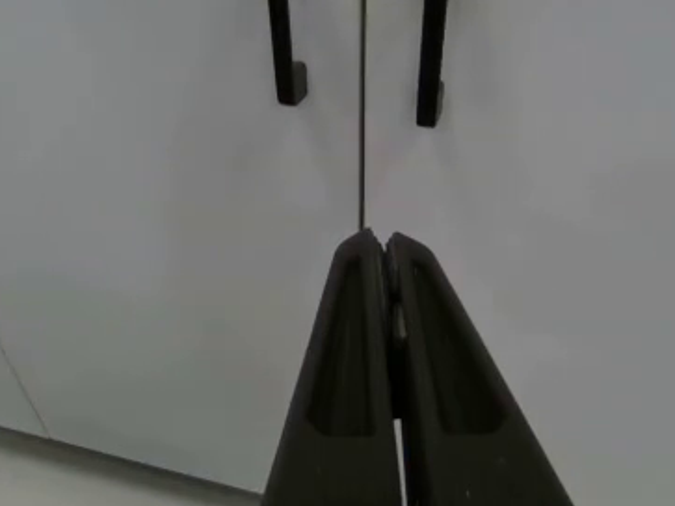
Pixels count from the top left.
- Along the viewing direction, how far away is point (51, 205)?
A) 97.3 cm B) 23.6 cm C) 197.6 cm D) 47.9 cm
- D
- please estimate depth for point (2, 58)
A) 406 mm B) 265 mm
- A
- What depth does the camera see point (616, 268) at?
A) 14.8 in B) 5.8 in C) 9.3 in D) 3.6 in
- A
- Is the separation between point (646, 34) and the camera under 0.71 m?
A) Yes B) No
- A
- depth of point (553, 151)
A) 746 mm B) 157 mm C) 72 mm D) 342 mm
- D
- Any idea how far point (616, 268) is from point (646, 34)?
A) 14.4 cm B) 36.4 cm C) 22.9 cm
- A
